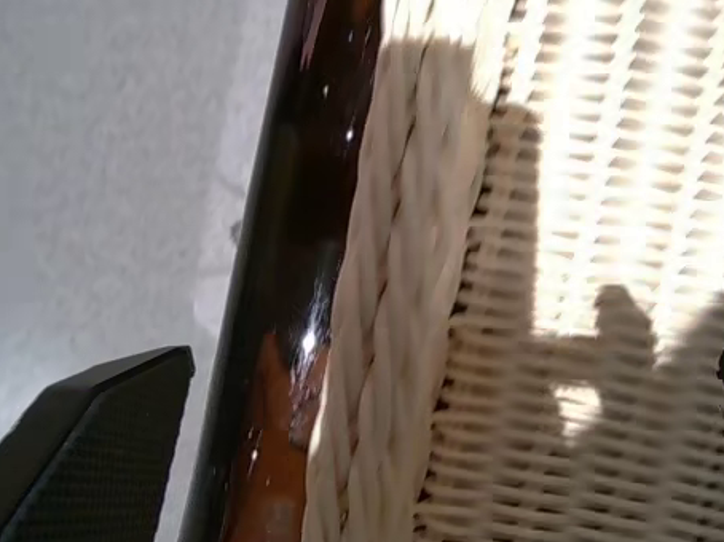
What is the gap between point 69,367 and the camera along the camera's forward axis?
49.0 centimetres

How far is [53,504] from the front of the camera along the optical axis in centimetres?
7.1

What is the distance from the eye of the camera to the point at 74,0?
0.488 meters

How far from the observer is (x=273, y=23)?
48.0 centimetres

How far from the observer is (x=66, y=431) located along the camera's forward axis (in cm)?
7.7

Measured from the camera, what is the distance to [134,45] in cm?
48.5

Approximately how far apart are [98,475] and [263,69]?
438 millimetres

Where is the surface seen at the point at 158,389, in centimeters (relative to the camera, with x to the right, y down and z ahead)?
(-3.1, 1.8, 9.7)

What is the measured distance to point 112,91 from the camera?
0.486m

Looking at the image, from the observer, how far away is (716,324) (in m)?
0.150

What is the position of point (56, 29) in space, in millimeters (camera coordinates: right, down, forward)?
(-230, -182, 489)

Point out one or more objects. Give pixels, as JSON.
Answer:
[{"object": "dark glossy rod", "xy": [286, 270]}]
